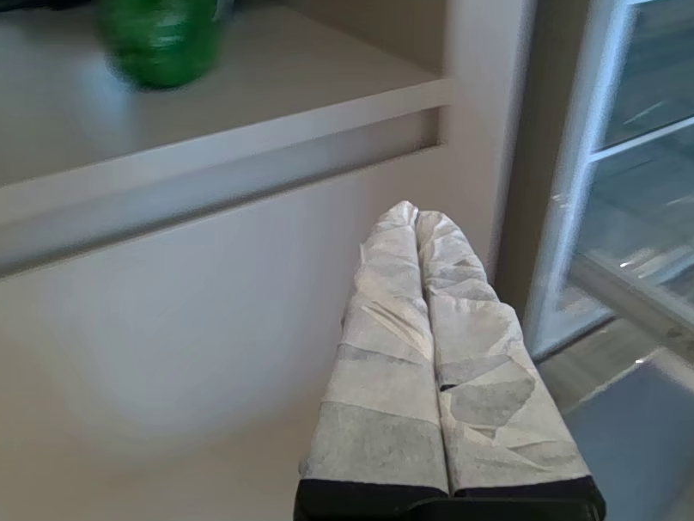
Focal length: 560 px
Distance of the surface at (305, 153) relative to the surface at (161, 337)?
Approx. 14.9 centimetres.
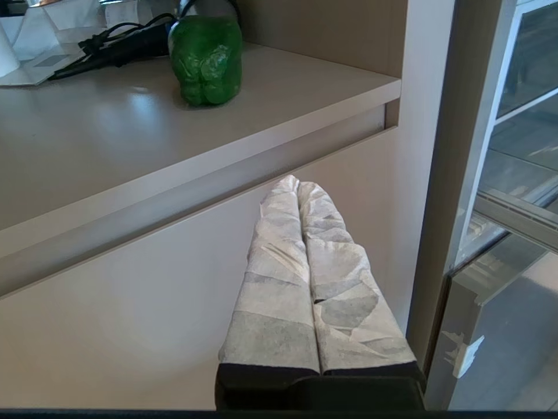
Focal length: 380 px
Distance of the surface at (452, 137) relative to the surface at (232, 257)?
Approx. 32.4 centimetres.
